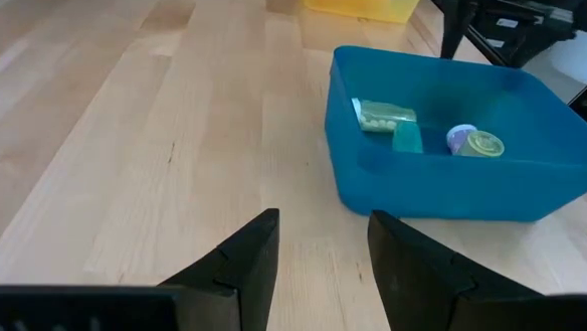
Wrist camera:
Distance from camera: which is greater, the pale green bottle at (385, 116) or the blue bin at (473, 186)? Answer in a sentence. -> Of the pale green bottle at (385, 116) and the blue bin at (473, 186), the one sitting further away is the pale green bottle.
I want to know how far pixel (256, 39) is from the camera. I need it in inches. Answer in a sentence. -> In camera coordinates, pixel (256, 39) has a depth of 15.6 inches.
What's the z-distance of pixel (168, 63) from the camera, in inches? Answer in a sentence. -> The z-distance from the camera to pixel (168, 63) is 12.8 inches.
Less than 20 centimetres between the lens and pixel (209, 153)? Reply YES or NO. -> NO
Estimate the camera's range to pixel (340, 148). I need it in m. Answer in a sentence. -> In this image, the depth of pixel (340, 148) is roughly 0.228 metres.
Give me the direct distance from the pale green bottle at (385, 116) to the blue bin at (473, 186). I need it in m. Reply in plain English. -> Straight-line distance, the pale green bottle at (385, 116) to the blue bin at (473, 186): 0.103 metres.
